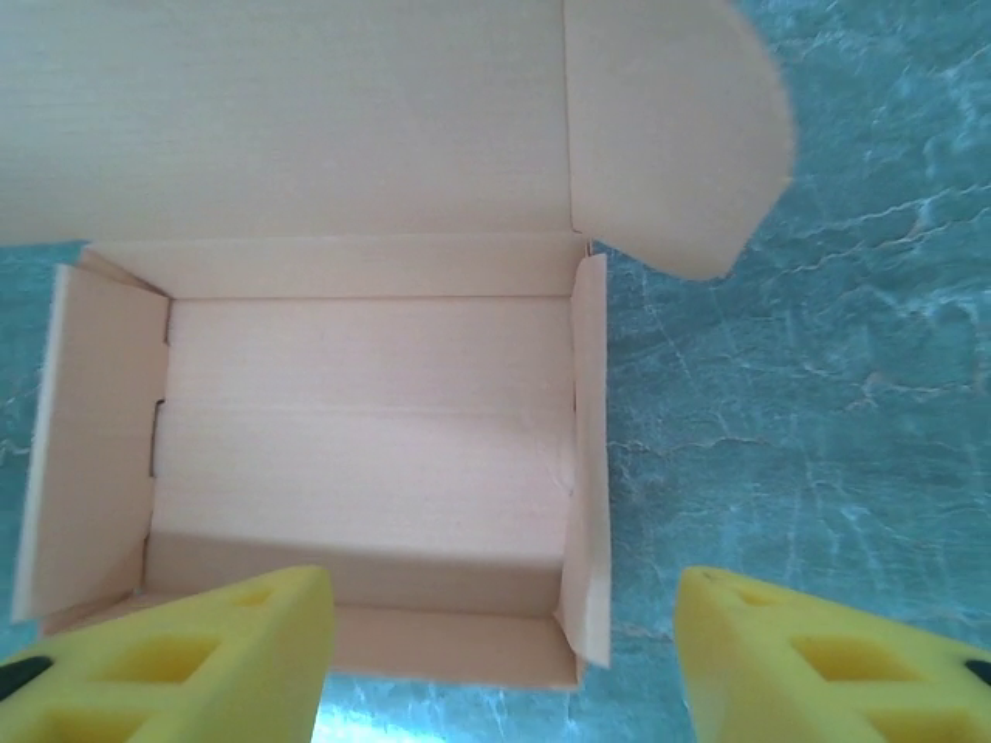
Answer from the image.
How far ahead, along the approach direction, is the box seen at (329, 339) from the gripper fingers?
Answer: 4.6 in
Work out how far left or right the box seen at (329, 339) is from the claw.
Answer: 2.3 in to the left
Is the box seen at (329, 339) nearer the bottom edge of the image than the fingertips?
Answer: no
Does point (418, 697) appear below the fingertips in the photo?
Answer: yes
